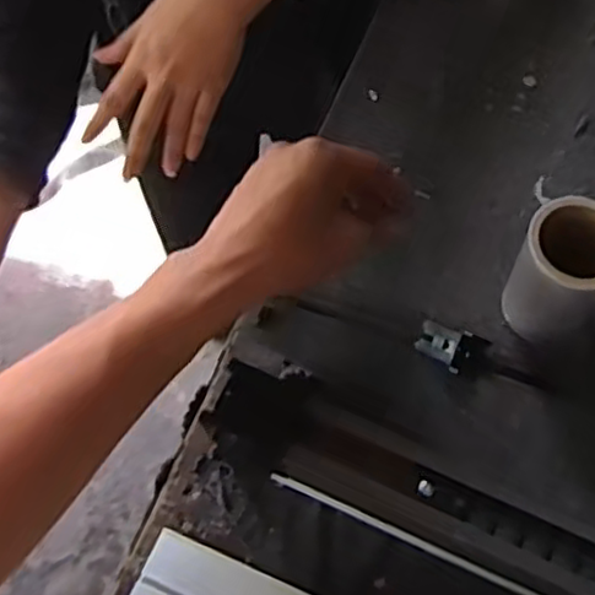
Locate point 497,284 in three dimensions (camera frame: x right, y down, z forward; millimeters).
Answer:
(145, -10, 566)

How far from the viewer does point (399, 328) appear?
21.53 inches

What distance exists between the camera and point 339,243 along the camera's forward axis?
1.537 feet

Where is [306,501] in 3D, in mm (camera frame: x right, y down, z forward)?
(8, 121, 517)

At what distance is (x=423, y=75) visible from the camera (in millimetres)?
619

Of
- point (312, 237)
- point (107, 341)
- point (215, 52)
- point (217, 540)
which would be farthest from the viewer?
point (215, 52)

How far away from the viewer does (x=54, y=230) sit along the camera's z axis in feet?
6.899

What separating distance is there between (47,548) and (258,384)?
128.9 centimetres

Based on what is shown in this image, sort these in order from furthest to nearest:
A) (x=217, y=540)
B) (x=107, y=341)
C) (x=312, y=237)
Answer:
(x=217, y=540) > (x=312, y=237) > (x=107, y=341)

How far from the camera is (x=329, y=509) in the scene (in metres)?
0.514

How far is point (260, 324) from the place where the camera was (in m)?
0.562

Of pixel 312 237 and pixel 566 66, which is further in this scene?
pixel 566 66

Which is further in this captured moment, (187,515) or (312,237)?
(187,515)

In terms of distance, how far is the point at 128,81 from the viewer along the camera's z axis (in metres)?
0.593

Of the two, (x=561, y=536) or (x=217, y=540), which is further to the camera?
(x=217, y=540)

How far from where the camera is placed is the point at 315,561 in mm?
508

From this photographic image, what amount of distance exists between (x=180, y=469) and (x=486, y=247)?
0.842 feet

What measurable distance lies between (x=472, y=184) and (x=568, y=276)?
0.168 metres

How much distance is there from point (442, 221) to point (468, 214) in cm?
2.3

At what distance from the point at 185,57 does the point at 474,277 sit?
266mm

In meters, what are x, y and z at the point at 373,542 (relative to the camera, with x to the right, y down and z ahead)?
(0.048, 0.143, 0.504)

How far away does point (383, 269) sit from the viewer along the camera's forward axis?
1.847ft

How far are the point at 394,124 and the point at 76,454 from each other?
334 millimetres
